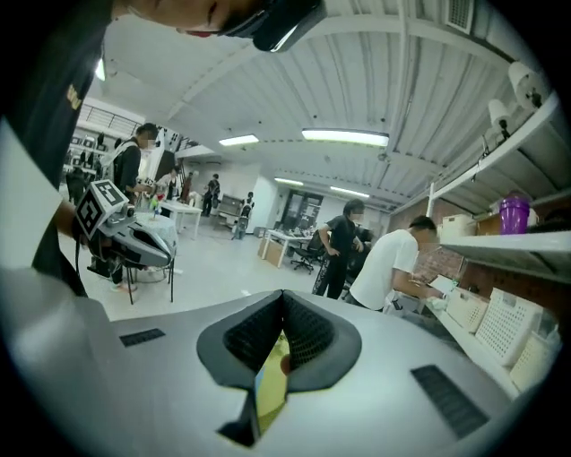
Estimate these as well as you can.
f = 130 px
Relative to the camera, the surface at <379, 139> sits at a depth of 1294 mm.
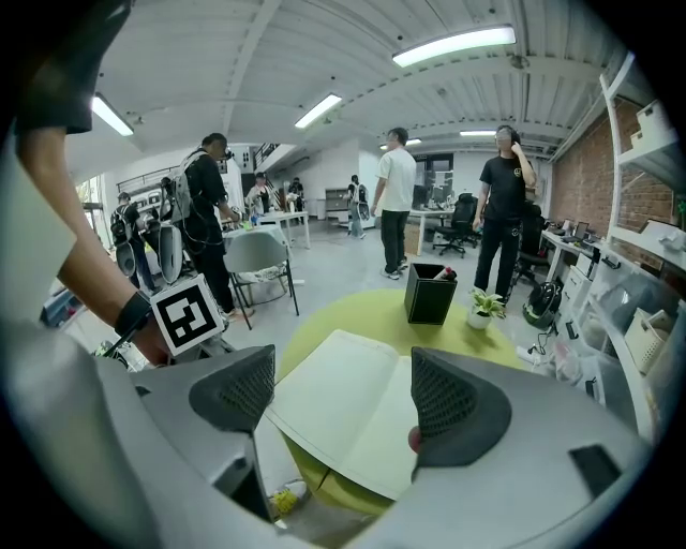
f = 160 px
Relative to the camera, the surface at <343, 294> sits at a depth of 1755 mm.
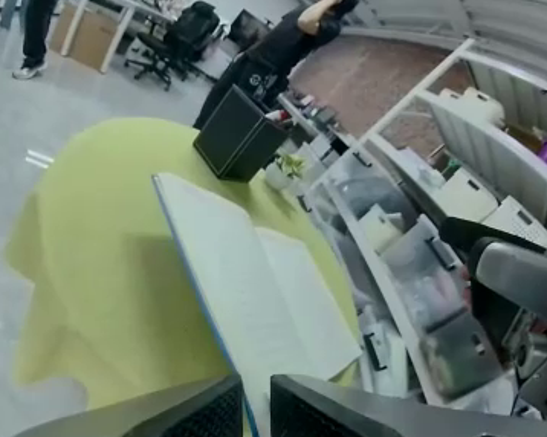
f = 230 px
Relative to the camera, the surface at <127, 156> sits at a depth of 248 mm.
